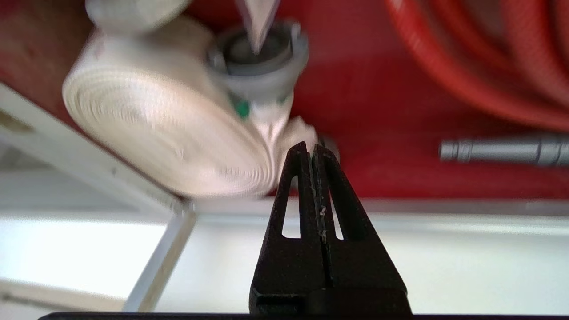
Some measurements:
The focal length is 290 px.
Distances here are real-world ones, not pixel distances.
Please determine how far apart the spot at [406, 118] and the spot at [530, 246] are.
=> Approx. 8.9in
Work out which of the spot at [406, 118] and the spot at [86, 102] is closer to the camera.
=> The spot at [86, 102]
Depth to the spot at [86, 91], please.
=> Approx. 10.9in
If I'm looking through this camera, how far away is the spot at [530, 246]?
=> Approx. 14.1in
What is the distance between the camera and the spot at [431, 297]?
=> Approx. 14.7in
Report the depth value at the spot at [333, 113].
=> Approx. 18.2in
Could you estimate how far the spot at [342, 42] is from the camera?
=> Approx. 13.6in
